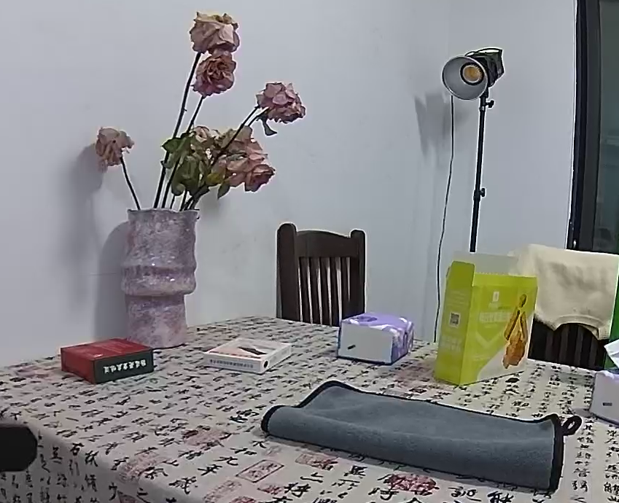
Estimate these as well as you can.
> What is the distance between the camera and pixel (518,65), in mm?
2264 mm
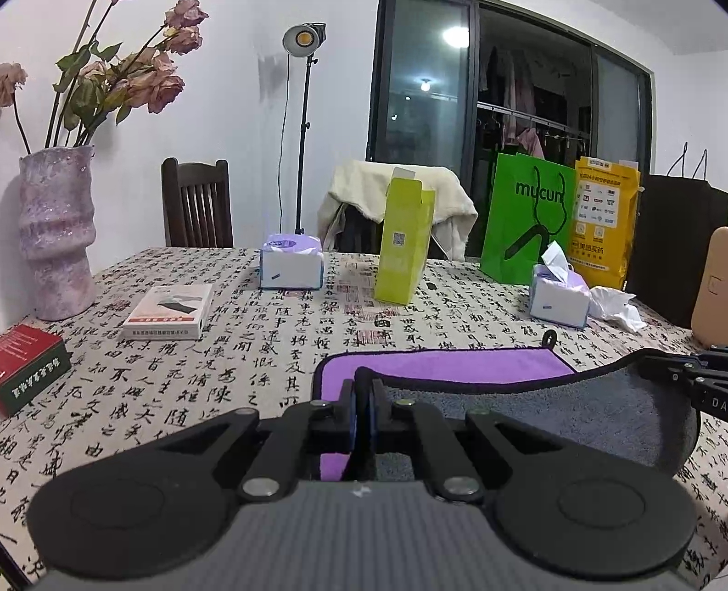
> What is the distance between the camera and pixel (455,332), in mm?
430 mm
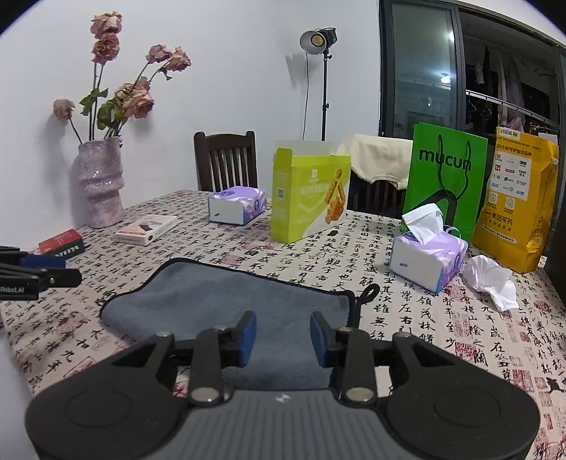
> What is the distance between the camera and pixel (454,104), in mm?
1449 mm
